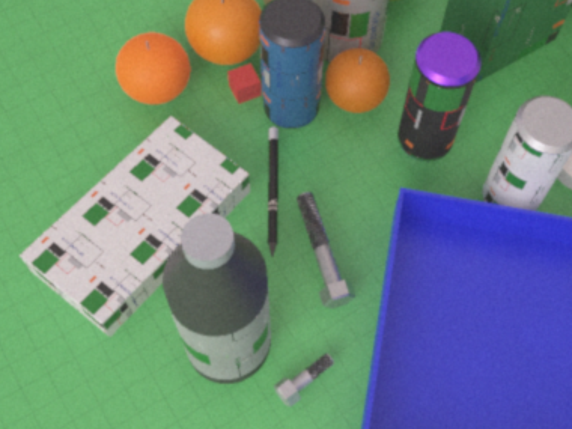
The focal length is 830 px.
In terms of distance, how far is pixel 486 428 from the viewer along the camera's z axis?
0.65m

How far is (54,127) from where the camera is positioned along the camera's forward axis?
771mm

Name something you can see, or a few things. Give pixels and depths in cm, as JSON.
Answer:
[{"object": "tray", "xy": [512, 365], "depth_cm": 67.3}]

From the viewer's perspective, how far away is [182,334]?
588 millimetres

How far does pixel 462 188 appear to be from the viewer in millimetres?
744

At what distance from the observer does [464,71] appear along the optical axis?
0.64 m

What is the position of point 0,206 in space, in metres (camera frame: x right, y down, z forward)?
(-0.239, -0.007, 0.738)

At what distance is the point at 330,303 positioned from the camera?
0.68 meters

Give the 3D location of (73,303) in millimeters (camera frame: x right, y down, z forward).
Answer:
(-166, 69, 684)

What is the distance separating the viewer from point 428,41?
651 millimetres

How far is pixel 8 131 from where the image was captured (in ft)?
2.52
